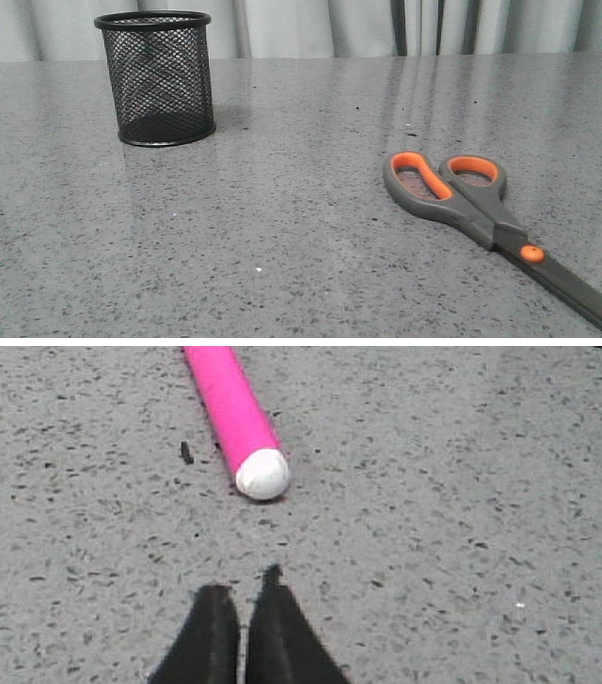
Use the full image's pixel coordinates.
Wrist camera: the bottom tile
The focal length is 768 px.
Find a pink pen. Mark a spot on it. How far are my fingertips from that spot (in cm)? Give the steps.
Where the fingertips would meet: at (243, 640), depth: about 11.6 cm
Pink pen: at (222, 384), depth: about 23.6 cm
Forward = object depth - fingertip depth = 23.6 - 11.6 = 12.0 cm
Right of the fingertips: about -0.7 cm
Down from the fingertips: about -4.4 cm
Straight-line distance = sqrt(forward^2 + right^2 + down^2) = sqrt(12.0^2 + (-0.7)^2 + (-4.4)^2) = 12.8 cm
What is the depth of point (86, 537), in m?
0.193
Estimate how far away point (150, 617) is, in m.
0.174
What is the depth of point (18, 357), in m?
0.260
